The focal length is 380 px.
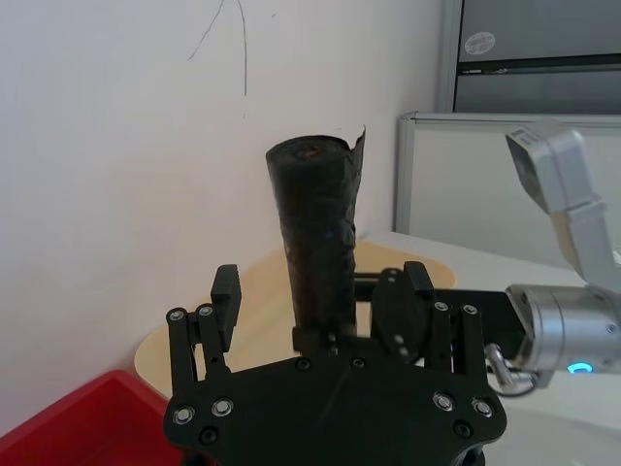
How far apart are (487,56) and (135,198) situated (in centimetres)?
101.4

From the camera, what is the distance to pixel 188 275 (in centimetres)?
45.1

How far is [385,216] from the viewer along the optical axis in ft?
3.103

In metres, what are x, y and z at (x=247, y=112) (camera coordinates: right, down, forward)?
(-0.076, -0.150, 0.469)

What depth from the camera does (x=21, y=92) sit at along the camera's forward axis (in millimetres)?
273

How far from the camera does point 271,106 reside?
50.2 centimetres

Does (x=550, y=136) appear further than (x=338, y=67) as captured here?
No

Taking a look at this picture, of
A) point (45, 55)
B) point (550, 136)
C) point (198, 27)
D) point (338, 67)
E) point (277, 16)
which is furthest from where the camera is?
point (338, 67)

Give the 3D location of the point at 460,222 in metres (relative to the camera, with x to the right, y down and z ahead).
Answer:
(0.362, -0.028, 0.915)

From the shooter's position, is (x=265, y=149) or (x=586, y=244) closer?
(x=586, y=244)

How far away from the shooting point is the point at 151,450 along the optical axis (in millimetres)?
367

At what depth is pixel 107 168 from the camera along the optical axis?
339mm

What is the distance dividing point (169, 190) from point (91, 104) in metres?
0.112

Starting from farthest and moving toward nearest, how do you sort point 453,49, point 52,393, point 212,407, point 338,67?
1. point 453,49
2. point 338,67
3. point 52,393
4. point 212,407

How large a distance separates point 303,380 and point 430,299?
7.1 centimetres

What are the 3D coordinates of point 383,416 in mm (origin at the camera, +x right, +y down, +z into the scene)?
(20, 48, 100)

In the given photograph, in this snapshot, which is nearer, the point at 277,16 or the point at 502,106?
the point at 277,16

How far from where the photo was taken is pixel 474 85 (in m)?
1.054

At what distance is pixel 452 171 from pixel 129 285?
2.430ft

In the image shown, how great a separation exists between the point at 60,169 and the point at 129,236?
0.089 m

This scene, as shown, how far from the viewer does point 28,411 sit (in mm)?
319

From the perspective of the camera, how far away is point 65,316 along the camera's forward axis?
0.333 m

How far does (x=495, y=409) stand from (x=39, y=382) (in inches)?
14.39
